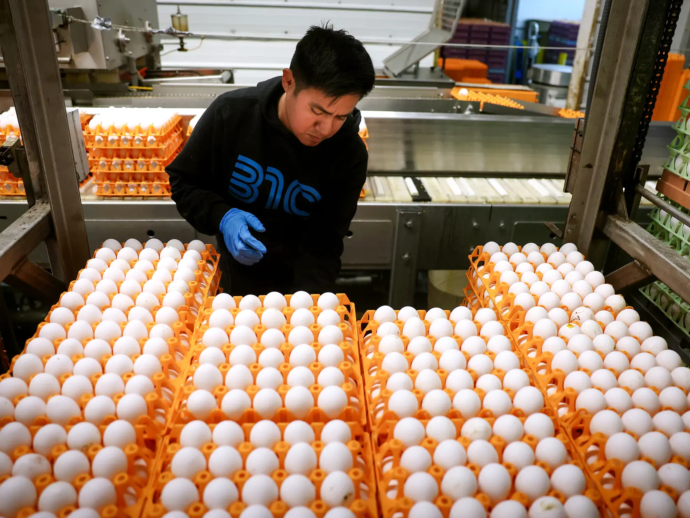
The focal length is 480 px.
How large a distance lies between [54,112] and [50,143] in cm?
10

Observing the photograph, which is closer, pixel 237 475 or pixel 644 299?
pixel 237 475

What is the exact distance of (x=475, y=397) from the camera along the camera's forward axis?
109cm

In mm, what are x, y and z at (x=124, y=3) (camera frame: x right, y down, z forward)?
(-1544, -1792, 3405)

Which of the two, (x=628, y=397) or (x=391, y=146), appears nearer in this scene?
(x=628, y=397)

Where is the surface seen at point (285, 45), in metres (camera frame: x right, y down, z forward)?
(-0.90, -3.25, 7.38)

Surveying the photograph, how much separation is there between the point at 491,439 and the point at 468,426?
5 cm

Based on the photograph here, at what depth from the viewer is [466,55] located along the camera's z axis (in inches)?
301

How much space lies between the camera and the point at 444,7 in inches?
182

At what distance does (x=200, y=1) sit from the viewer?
682cm

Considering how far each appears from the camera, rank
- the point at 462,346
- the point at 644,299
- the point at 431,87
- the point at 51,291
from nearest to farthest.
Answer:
the point at 462,346 → the point at 51,291 → the point at 644,299 → the point at 431,87

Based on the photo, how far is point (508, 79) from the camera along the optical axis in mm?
8135

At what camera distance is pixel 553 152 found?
290 centimetres

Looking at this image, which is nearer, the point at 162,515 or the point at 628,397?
the point at 162,515

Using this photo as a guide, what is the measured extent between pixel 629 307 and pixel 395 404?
0.86 metres

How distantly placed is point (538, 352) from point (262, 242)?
112cm

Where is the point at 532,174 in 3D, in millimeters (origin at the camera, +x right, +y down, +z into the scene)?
(1169, -527, 2996)

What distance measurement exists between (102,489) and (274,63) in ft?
24.4

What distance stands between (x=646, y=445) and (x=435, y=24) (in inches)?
188

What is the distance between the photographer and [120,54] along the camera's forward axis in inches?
129

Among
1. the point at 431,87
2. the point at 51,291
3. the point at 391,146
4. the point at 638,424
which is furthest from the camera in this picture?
the point at 431,87

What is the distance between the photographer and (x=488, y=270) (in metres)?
1.71

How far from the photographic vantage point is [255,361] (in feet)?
3.93
